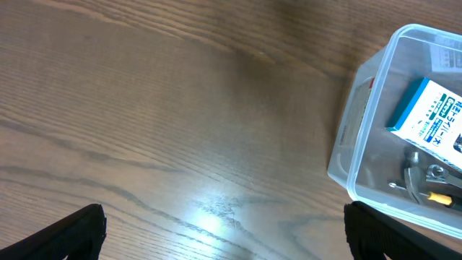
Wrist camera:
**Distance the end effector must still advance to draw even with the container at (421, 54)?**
about 0.216 m

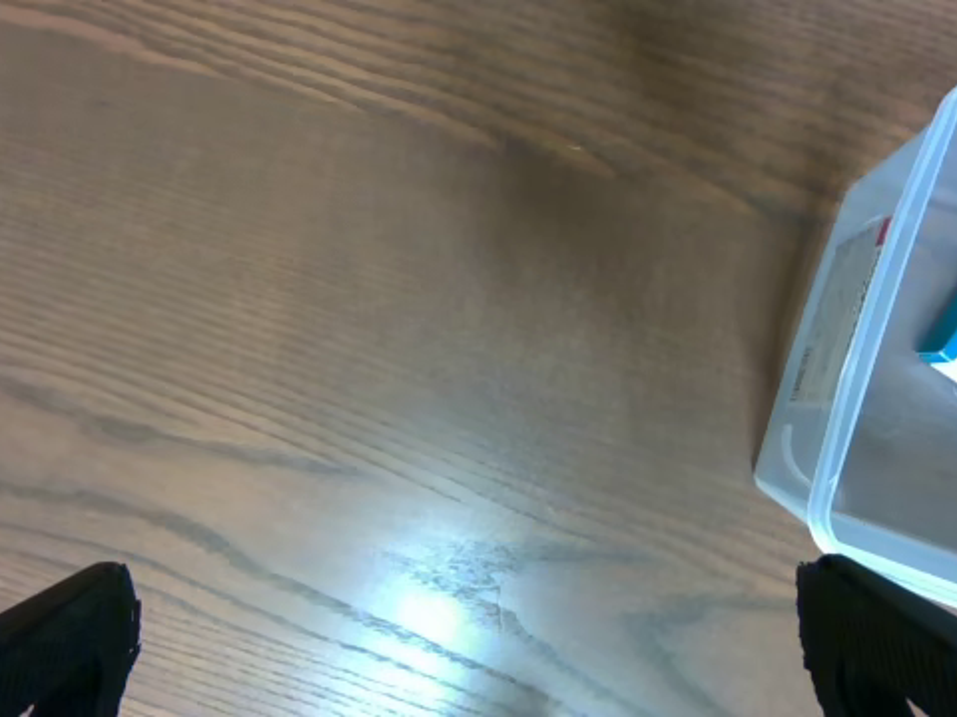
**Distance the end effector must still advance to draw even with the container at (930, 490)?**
about 0.185 m

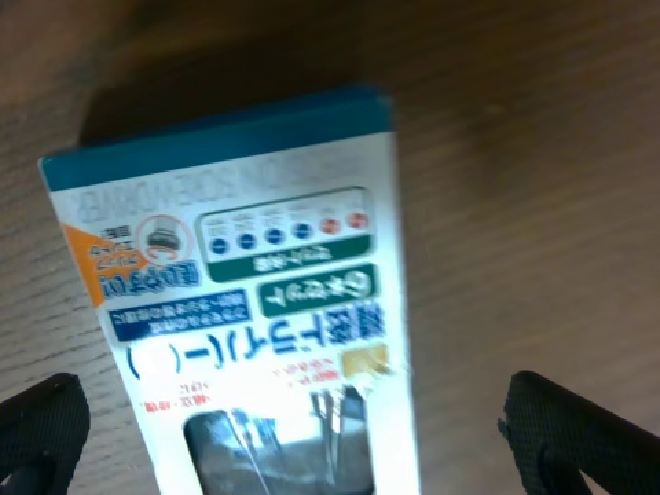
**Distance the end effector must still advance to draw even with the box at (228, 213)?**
about 0.019 m

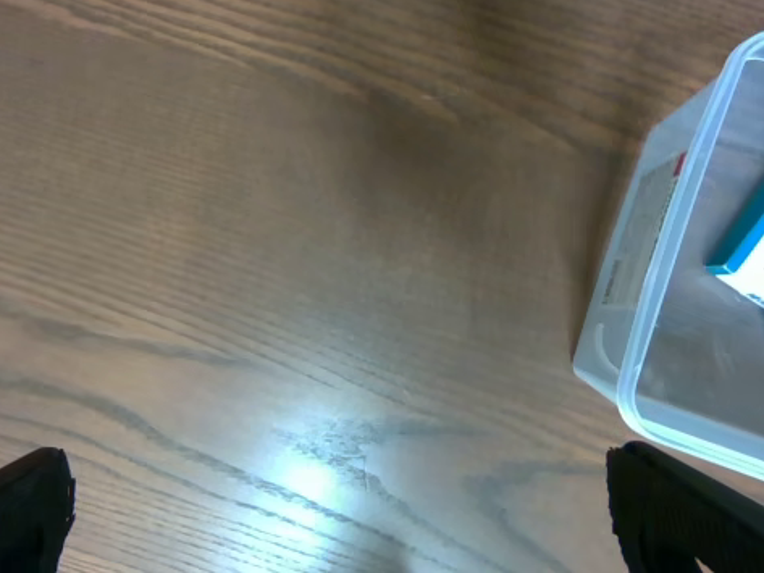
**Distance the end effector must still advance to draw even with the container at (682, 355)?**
about 0.194 m

